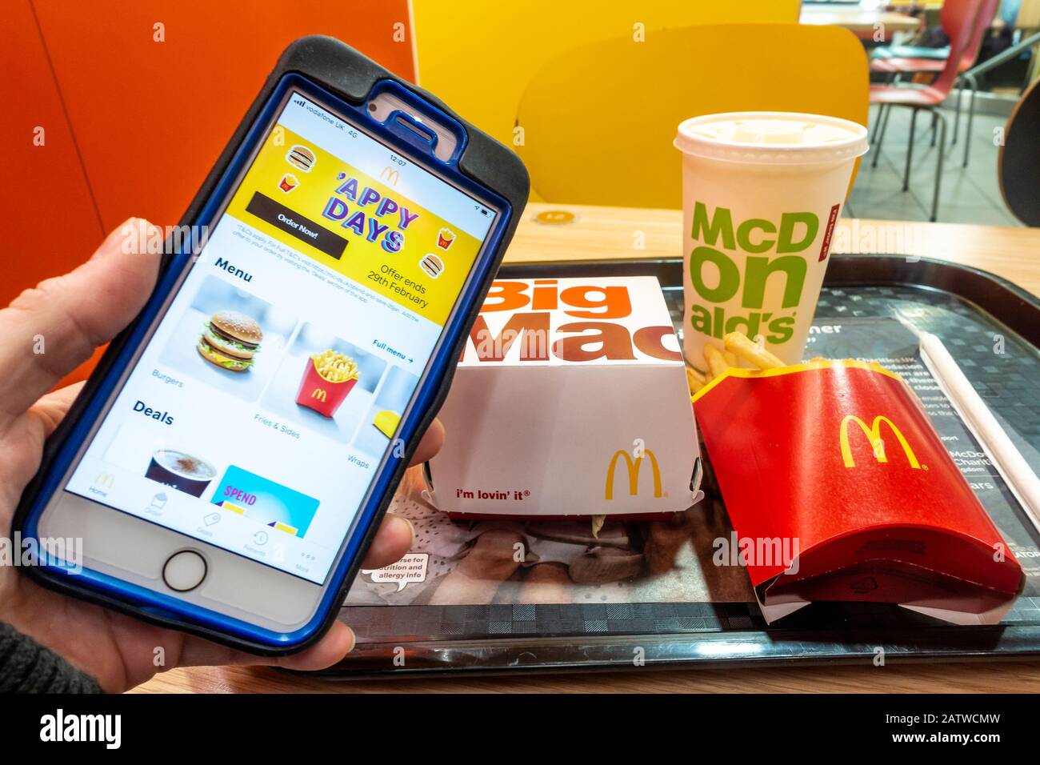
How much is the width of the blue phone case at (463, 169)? Around 9.2 centimetres
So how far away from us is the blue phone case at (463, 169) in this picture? Around 26.3 centimetres
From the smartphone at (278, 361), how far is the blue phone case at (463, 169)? Around 8.3 centimetres
